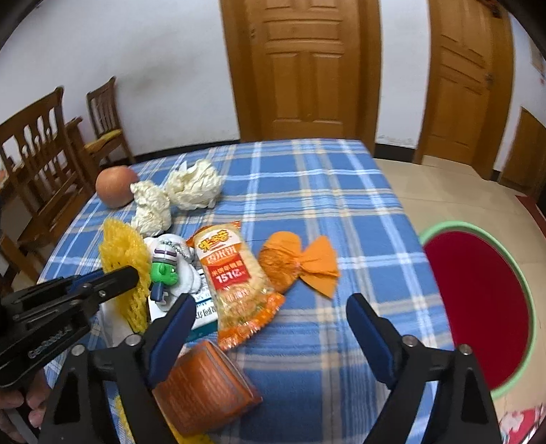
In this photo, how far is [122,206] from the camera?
0.294 metres

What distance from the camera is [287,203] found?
0.253 metres

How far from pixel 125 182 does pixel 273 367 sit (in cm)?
31.5

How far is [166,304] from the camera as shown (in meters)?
0.143

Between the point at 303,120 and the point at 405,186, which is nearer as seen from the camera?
the point at 405,186

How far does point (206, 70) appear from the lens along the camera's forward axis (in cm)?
116.3

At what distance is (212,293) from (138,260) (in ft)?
0.204

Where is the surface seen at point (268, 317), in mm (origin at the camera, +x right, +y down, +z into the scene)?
(-3, 61, 131)

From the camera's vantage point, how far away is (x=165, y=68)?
3.693ft

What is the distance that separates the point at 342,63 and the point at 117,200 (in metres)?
1.626

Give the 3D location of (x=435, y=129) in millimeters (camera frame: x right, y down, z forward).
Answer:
(1364, -808, 1351)

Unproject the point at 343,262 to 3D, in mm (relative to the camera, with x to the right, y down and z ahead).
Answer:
(64, 36, 187)

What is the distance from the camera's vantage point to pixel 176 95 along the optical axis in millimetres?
1286

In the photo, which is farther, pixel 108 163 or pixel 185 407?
pixel 108 163

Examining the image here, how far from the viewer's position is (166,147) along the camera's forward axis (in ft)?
5.246

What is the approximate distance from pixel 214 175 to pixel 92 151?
61.78 inches

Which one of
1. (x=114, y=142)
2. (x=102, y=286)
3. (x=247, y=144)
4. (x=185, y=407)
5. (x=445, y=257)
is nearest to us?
(x=185, y=407)

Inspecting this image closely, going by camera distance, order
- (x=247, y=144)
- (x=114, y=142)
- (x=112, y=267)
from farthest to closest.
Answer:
1. (x=114, y=142)
2. (x=247, y=144)
3. (x=112, y=267)

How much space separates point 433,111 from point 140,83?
2.159 meters

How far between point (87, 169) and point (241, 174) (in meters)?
1.219

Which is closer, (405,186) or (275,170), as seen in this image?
(275,170)

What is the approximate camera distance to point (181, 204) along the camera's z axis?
23.2 cm

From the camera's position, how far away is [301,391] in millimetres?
113
